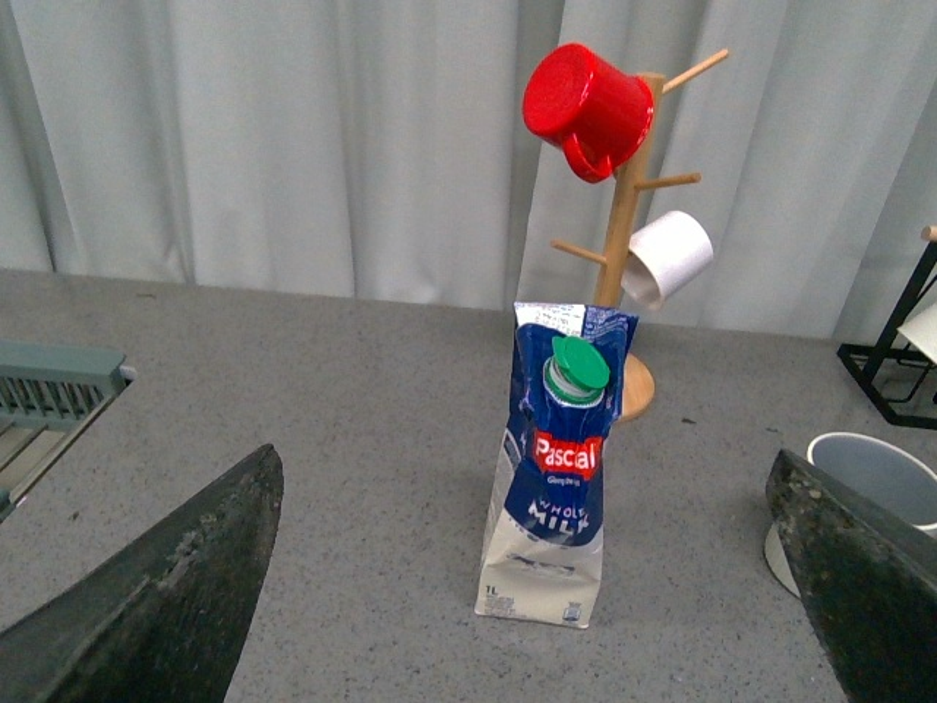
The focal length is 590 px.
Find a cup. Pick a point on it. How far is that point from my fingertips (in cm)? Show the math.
Where the fingertips would meet: at (519, 484), depth ≈ 10.2 cm
Cup: at (587, 109), depth ≈ 39.2 cm
Forward = object depth - fingertip depth = 39.2 - 10.2 = 29.0 cm
Right of the fingertips ≈ 7.2 cm
Down from the fingertips ≈ -19.1 cm
Distance = √(forward² + right² + down²) = √(29.0² + 7.2² + (-19.1)²) = 35.5 cm
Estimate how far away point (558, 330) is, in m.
0.305
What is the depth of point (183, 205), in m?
0.690
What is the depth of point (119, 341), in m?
0.620
